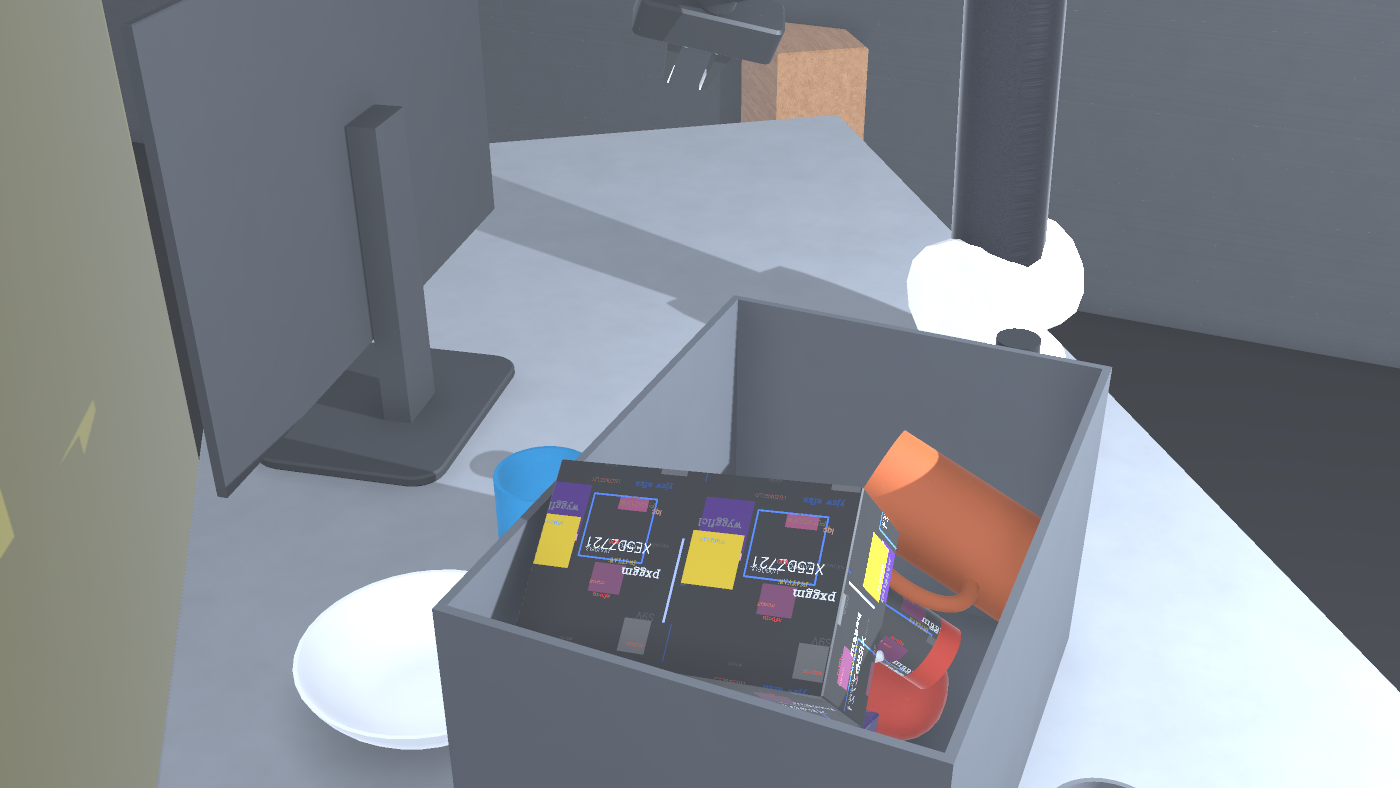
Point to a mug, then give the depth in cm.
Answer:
(951, 528), 86.3 cm

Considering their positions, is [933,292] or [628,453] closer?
[628,453]

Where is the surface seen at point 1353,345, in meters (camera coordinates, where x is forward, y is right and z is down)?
(3.081, 1.414, -0.105)

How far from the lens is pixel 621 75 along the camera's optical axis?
351.7 cm

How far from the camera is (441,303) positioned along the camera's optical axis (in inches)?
58.30

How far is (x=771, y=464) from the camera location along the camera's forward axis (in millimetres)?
1042

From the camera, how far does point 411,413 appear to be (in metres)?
1.251

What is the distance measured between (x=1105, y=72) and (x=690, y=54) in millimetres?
974

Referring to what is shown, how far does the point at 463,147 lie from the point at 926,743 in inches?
29.43

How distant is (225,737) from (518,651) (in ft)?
1.138

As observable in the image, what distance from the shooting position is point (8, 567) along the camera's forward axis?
41.88 inches

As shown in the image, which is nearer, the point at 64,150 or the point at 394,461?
the point at 394,461

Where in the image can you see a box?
(719, 579)

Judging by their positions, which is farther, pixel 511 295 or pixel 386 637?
pixel 511 295

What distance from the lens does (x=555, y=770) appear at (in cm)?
71.2

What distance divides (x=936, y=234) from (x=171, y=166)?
95.0cm

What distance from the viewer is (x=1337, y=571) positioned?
8.008 feet

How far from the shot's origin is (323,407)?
4.188 ft

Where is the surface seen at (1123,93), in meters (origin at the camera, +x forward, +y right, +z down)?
(3.035, 0.903, -0.641)
